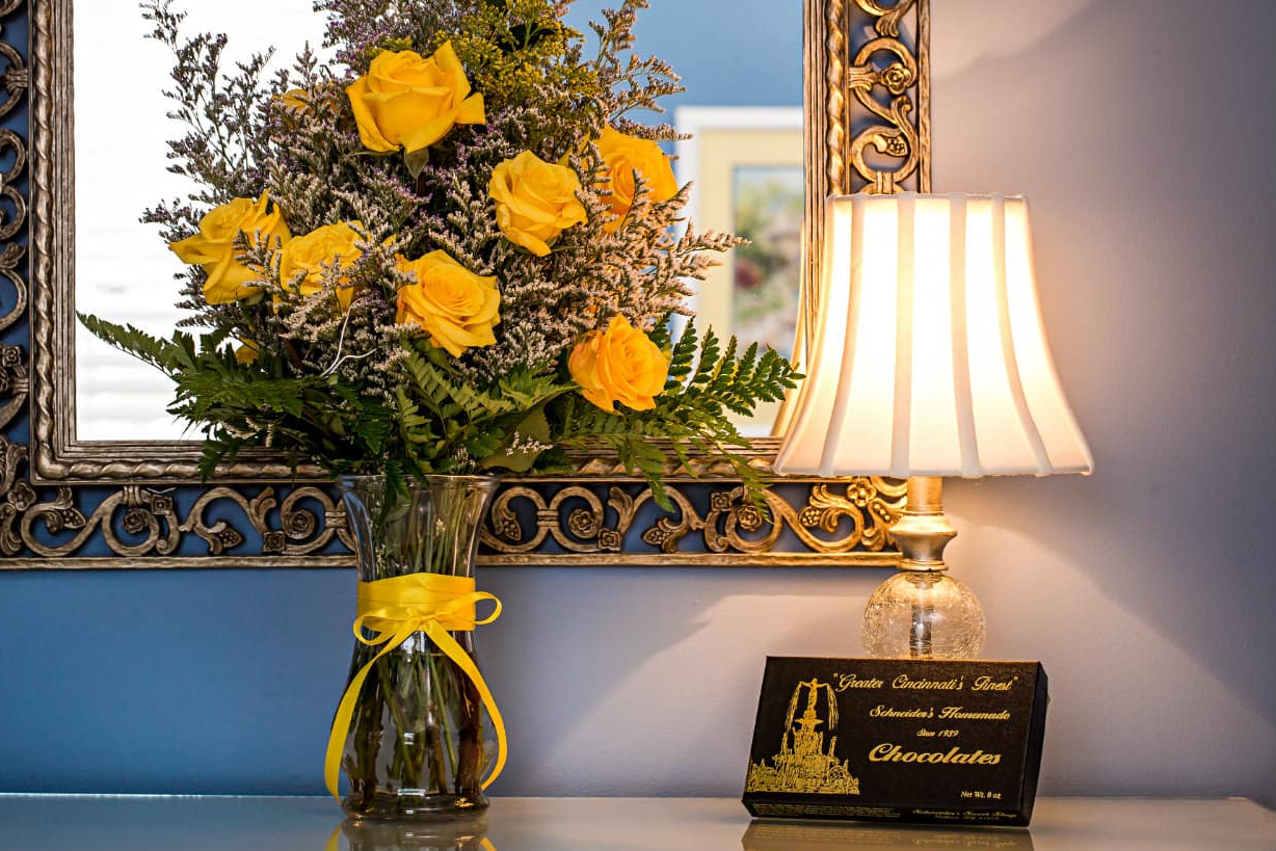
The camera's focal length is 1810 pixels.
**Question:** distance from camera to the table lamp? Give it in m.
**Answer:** 1.140

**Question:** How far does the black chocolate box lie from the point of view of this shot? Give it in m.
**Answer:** 1.139

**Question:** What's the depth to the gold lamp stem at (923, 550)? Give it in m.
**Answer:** 1.206

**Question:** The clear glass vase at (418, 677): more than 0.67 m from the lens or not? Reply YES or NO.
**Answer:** YES

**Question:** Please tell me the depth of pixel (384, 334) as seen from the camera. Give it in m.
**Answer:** 1.036

